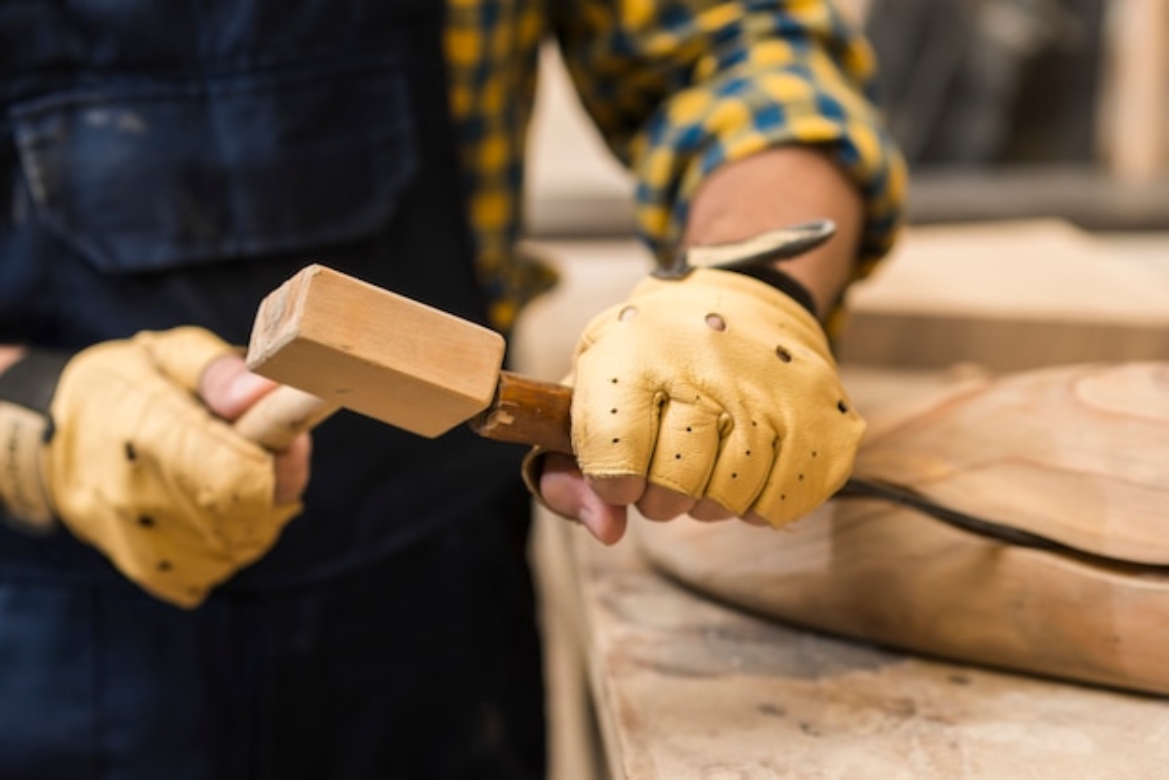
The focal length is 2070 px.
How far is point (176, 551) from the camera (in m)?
0.797
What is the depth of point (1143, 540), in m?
0.748
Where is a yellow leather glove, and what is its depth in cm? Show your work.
Pixel: (714, 396)
Opposite edges: (579, 344), (856, 448)
Apparent span = √((856 - 579)² + (448 - 344)²) = 296 px
Real span ≈ 10.0 cm
Depth = focal length · real span / apparent span = 2070 · 10.0 / 296 = 69.9 cm
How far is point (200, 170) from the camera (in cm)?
88.5
